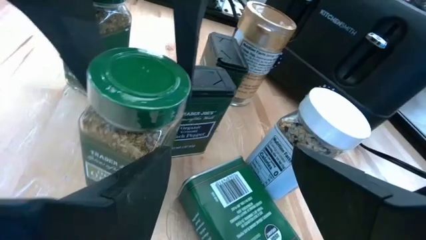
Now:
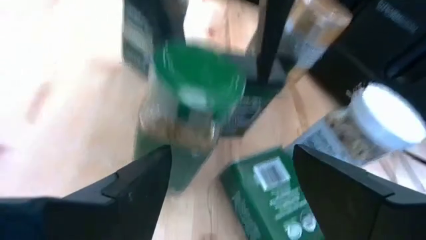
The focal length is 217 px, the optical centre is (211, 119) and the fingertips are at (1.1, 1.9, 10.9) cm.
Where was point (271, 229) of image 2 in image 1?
out of view
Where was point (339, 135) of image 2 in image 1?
[292, 139]
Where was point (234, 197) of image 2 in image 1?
[194, 218]
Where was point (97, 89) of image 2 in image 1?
[36, 112]
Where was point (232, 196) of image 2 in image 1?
[192, 217]
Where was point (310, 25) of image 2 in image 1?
[259, 35]
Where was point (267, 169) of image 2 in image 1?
[225, 183]
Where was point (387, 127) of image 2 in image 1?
[336, 126]
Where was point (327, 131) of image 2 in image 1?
[281, 137]
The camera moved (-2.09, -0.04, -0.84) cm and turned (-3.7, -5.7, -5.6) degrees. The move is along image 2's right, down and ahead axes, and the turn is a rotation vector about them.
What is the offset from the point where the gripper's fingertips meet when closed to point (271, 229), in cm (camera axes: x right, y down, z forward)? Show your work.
Same point in image 1: out of view, so can't triangulate
Estimated depth ~ 14.5 cm
Right of the camera = (x - centre x) * depth / focal length = (271 - 211) * 14.5 / 217 = 4.0 cm
Down from the camera = (y - centre y) * depth / focal length = (229 - 119) * 14.5 / 217 = 7.4 cm
From the fingertips = (right, down, depth) - fingertips = (4.0, 7.4, 14.5) - (1.1, 1.9, 10.9) = (2.9, 5.5, 3.6) cm
Between the fingers? no
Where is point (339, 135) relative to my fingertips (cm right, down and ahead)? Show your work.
Same point in image 1: (292, 139)
Lens distortion: small
Corrected for the turn = (292, 139) rotated by (3.7, 5.7, 5.6) degrees = (315, 135)
Shift in x = 315 - 339 = -24 px
Pixels from centre = 315 - 211 = 104 px
Depth = (focal length * move right - pixels from centre * move ahead) / shift = (217 * (-2.09) - 104 * (-0.84)) / (-24) = (-453.53 - (-87.36)) / (-24) = -366.17 / (-24) = 15.3 cm
Right of the camera = (x - centre x) * depth / focal length = (339 - 211) * 15.3 / 217 = 9.0 cm
Down from the camera = (y - centre y) * depth / focal length = (135 - 119) * 15.3 / 217 = 1.1 cm
From the fingertips = (right, down, depth) - fingertips = (9.0, 1.1, 15.3) - (1.1, 1.9, 10.9) = (7.9, -0.8, 4.4) cm
Between the fingers? no
